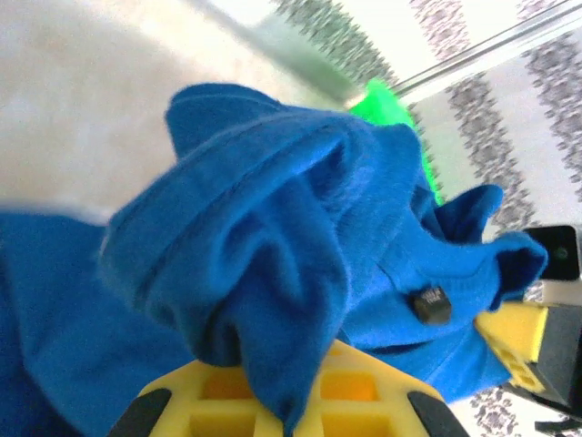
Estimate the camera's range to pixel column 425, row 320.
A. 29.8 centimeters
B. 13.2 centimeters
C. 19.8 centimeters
B
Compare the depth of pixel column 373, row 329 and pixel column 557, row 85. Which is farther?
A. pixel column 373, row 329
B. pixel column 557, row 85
B
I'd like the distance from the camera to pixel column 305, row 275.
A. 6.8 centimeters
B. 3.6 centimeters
A
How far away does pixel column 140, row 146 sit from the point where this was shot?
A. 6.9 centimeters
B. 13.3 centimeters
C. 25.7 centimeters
C
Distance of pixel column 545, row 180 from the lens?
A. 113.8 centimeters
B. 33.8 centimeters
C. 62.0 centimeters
C
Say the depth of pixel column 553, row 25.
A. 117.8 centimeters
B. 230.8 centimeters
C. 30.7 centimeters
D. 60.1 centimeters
D
